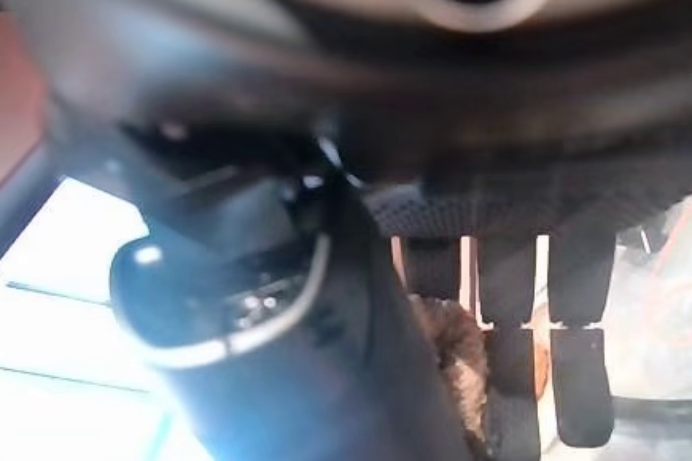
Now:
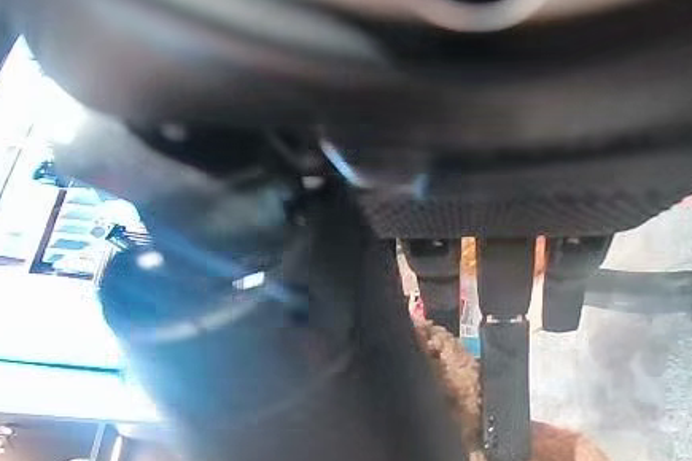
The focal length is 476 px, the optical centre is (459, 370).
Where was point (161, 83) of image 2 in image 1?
on the gripper
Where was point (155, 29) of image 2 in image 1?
on the gripper
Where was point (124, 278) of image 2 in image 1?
on the gripper
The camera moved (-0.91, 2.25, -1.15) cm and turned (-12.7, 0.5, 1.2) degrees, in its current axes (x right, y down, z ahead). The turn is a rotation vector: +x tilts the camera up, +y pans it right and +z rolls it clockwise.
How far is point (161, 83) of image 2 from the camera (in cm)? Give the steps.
Same point in image 1: it moves with the camera, so can't triangulate
Depth ~ 4.4 cm
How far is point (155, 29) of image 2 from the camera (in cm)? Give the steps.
Same point in image 1: it moves with the camera, so can't triangulate
Depth ~ 4.0 cm
